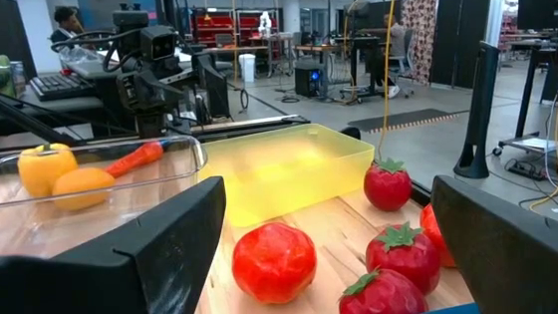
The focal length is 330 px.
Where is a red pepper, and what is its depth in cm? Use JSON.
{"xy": [126, 164], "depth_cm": 52.4}
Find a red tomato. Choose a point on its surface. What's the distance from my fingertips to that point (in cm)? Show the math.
Where the fingertips would meet: at (330, 191), depth: about 10.9 cm
Red tomato: at (273, 252), depth: about 28.4 cm
Forward = object depth - fingertip depth = 28.4 - 10.9 = 17.5 cm
Right of the fingertips: about -3.3 cm
Down from the fingertips: about 8.4 cm
Total distance = sqrt(forward^2 + right^2 + down^2) = sqrt(17.5^2 + (-3.3)^2 + 8.4^2) = 19.7 cm
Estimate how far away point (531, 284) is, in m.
0.067
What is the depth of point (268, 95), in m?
4.612
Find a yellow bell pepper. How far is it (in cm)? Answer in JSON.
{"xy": [43, 167], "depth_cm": 45.5}
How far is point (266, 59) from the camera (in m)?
5.192
